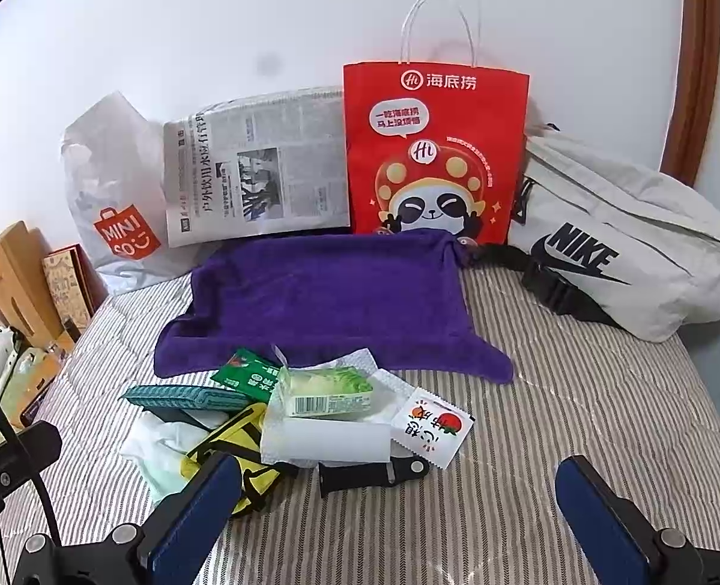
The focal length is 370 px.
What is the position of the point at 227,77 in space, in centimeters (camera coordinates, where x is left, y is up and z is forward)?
(21.2, 34.3, 48.3)

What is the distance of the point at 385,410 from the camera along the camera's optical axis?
330 mm

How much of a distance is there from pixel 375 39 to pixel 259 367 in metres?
0.46

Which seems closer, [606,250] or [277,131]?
[606,250]

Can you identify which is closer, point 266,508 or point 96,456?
point 266,508

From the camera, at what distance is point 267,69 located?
0.48m

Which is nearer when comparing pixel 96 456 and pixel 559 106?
pixel 96 456

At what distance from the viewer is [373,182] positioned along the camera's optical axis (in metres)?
0.49

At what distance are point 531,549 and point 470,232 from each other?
0.41 metres

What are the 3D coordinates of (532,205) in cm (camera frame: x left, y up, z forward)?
(-22.6, 12.4, 45.0)

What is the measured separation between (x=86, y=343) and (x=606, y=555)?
24.99 inches

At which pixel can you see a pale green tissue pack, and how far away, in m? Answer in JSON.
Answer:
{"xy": [325, 390], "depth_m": 0.296}

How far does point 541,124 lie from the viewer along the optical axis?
0.50 metres

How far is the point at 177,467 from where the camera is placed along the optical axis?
0.27m

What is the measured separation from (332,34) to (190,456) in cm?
54.7

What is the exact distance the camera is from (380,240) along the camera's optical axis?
0.52m

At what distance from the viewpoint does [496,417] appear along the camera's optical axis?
0.31m

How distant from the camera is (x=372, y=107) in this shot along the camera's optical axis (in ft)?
1.41
